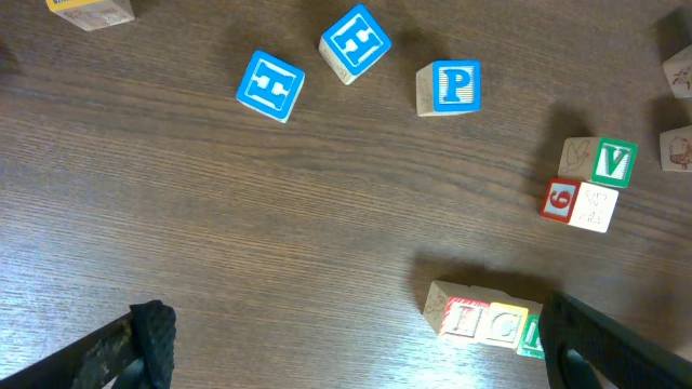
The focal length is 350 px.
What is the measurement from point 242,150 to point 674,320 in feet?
1.238

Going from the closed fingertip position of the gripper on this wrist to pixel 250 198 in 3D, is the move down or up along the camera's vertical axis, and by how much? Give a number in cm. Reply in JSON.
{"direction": "up", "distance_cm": 3.2}

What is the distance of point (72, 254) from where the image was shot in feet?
0.734

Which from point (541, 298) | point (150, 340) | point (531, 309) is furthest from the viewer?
point (541, 298)

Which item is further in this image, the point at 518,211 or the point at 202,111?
the point at 518,211

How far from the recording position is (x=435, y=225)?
255mm

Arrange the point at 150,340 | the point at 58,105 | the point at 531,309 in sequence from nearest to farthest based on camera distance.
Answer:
the point at 150,340, the point at 58,105, the point at 531,309

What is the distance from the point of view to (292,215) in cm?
24.0

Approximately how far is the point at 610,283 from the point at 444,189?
0.165 metres

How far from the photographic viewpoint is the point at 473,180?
0.255 metres

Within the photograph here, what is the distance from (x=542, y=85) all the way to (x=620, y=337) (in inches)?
9.17

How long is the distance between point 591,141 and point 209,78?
0.846 ft

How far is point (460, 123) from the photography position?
0.248 meters

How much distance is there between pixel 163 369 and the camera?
0.286 ft

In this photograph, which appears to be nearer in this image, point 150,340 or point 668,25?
point 150,340

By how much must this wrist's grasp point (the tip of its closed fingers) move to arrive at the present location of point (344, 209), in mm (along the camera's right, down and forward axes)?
(0, -24, 149)

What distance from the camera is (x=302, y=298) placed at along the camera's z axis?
249 mm

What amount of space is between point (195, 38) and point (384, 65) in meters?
0.122

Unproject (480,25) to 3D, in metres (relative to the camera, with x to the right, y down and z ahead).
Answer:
(0.093, -0.118, 0.241)

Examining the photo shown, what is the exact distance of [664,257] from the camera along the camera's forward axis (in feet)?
0.939

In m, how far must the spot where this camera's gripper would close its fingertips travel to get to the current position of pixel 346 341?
0.179

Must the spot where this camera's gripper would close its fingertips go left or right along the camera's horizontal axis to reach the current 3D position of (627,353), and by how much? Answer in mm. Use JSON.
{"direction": "right", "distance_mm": 53}

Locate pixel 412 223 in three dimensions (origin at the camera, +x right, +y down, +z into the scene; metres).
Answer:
(0.047, 0.020, 0.253)

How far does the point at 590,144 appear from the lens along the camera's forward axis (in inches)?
9.36

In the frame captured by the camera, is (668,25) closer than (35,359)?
No

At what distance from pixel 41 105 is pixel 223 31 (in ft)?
0.387

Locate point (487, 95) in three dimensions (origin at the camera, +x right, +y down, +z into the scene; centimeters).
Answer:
(10.0, -7.1, 24.8)
